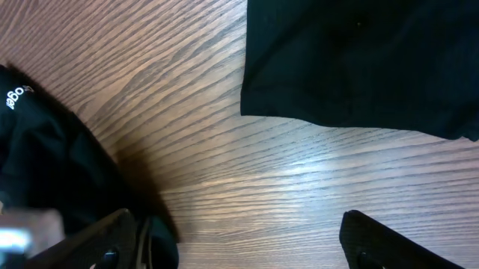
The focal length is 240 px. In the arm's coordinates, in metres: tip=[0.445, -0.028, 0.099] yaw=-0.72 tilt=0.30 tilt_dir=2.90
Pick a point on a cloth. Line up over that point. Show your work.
Cloth: pixel (367, 63)
Going straight down, the gripper lands at: (272, 115)
Error right in the picture ≈ 0.051 m
Error up in the picture ≈ 0.039 m
Picture right, in the arm's axes = (cos(yaw), sin(yaw)) = (cos(-0.72), sin(-0.72)) = (0.752, -0.659)
Picture up, in the arm's axes = (-sin(yaw), cos(yaw)) = (0.659, 0.752)
Move = error right * picture right + error up * picture up = 0.051 * (0.752, -0.659) + 0.039 * (0.659, 0.752) = (0.064, -0.004) m
Target = tip + move = (0.445, -0.028) + (0.064, -0.004) = (0.509, -0.032) m
Distance to move = sqrt(0.064^2 + (-0.004)^2) = 0.064 m
Lined up already (within 0.02 m)? 0.064 >= 0.02, so no
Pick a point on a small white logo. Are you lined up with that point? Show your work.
Small white logo: pixel (13, 94)
Going straight down, the gripper lands at: (272, 115)
Error right in the picture ≈ -0.239 m
Error up in the picture ≈ -0.009 m (as if seen from straight overhead; perspective puts the point's pixel above the landing spot)
Picture right, in the arm's axes = (cos(yaw), sin(yaw)) = (cos(-0.72), sin(-0.72)) = (0.752, -0.659)
Picture up, in the arm's axes = (-sin(yaw), cos(yaw)) = (0.659, 0.752)
Move = error right * picture right + error up * picture up = -0.239 * (0.752, -0.659) + (-0.009) * (0.659, 0.752) = (-0.186, 0.151) m
Target = tip + move = (0.445, -0.028) + (-0.186, 0.151) = (0.259, 0.123) m
Distance to move = sqrt((-0.186)^2 + 0.151^2) = 0.240 m
Lined up (within 0.02 m)? 0.240 >= 0.02, so no
